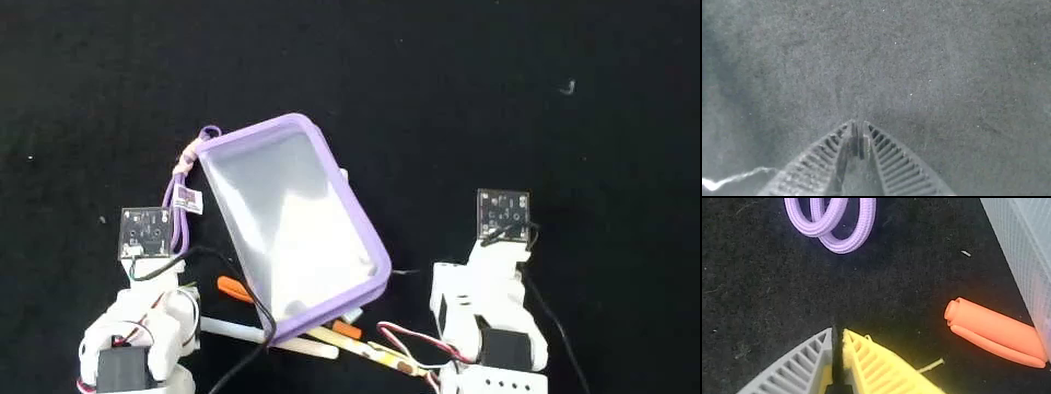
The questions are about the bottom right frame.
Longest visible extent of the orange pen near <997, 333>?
Around 0.039 m
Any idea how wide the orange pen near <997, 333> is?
Around 0.015 m
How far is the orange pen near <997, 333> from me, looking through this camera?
Around 0.127 m
